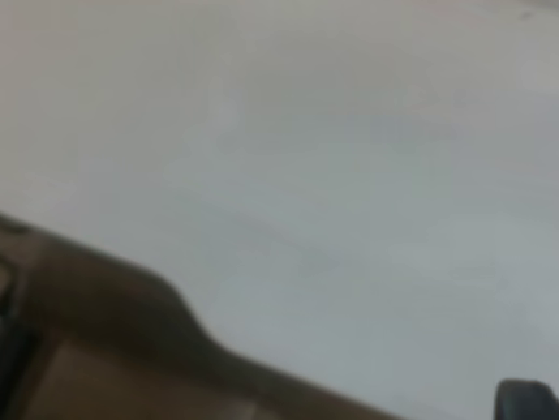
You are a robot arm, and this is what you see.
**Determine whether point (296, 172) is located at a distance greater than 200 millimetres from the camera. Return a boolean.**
True

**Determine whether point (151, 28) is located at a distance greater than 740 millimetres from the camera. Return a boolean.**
False

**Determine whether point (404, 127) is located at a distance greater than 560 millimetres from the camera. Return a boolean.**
False

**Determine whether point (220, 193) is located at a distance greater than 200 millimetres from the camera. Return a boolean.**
True

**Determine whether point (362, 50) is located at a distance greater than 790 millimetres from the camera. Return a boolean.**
False

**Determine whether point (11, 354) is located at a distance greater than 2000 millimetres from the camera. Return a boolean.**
False

